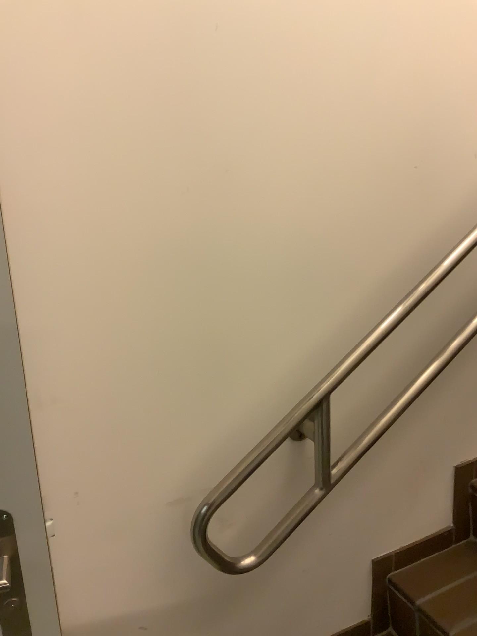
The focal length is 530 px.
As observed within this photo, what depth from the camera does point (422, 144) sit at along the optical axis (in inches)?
45.7

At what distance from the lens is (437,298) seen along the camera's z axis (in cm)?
127

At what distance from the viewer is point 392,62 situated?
108cm

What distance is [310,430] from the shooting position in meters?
1.11

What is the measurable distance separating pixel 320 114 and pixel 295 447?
697 mm

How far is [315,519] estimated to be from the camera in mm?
1229

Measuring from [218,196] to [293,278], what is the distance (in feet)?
0.76

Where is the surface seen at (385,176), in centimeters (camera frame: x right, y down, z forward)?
(31, -29, 113)

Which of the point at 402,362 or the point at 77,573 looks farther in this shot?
the point at 402,362

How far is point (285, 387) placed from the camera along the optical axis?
1129mm

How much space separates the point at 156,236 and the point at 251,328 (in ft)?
0.88

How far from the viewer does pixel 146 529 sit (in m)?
1.05

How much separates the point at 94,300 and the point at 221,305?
0.79 ft

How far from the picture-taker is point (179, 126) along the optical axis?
3.02ft

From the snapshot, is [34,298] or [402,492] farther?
[402,492]

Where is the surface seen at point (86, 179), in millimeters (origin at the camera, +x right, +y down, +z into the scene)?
(-246, -216, 871)

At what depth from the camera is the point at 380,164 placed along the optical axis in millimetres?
1122

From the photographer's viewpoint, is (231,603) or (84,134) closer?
(84,134)

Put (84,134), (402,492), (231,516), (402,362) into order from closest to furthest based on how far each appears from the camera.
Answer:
(84,134), (231,516), (402,362), (402,492)

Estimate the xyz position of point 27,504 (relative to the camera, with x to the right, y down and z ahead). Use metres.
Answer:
(-0.30, 0.27, 0.75)

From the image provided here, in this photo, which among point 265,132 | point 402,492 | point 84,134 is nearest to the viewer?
point 84,134

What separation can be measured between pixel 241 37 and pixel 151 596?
3.57 ft

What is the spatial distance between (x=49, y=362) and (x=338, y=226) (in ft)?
2.05
